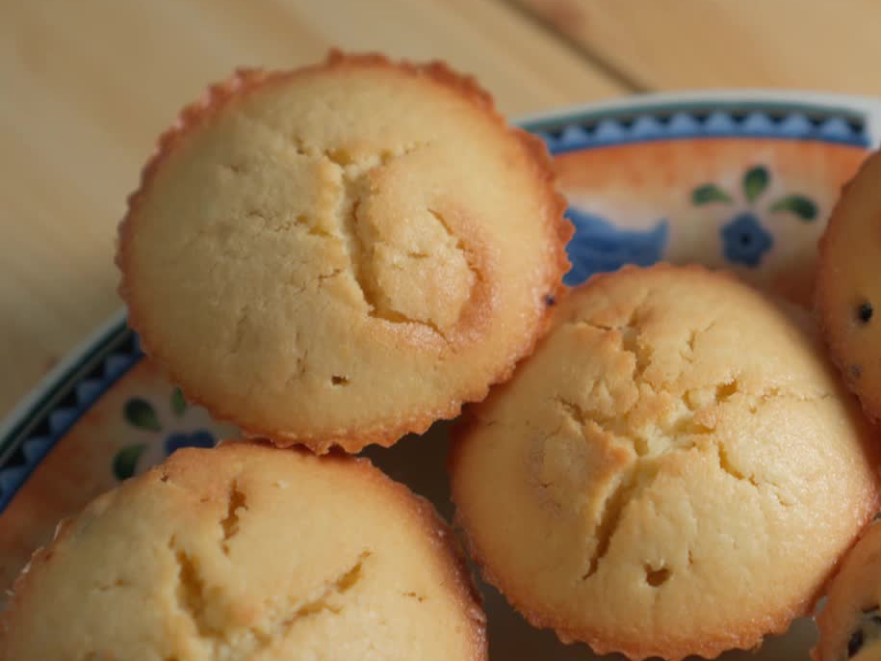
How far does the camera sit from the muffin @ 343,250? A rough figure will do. 246 millimetres
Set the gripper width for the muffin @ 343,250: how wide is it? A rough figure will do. 70 millimetres
